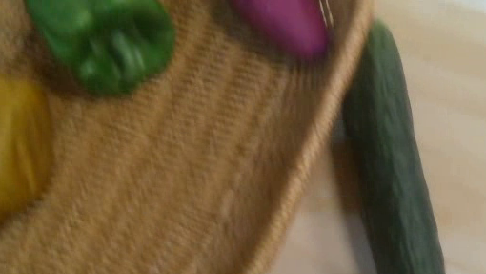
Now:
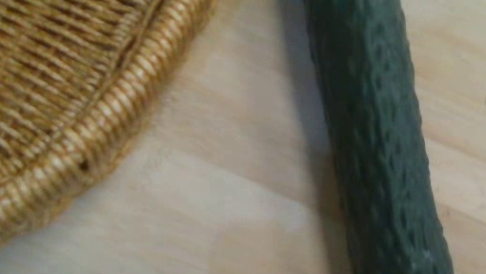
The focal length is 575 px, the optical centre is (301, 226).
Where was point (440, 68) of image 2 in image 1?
[458, 210]
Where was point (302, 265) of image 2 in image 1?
out of view
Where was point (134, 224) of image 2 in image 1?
out of view
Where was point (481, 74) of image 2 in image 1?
out of view
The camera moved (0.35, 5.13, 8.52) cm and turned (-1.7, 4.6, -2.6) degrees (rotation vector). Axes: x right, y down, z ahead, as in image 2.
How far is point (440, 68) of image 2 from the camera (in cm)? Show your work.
In image 1: (458, 210)
Lens distortion: small
Without the rotation = (458, 210) rotated by (1.7, -4.6, 2.6) degrees = (410, 199)
Disparity in y = 199 - 68 = 131 px
Pixels from centre = 199 - 226 = -27 px
Depth = (focal length * move down - pixels from centre * move ahead) / disparity = (575 * 5.13 - (-27) * 8.52) / 131 = (2949.75 - (-230.04)) / 131 = 3179.79 / 131 = 24.3 cm
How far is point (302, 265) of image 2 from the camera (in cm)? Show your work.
In image 1: out of view, so can't triangulate
Depth ≈ 21.9 cm
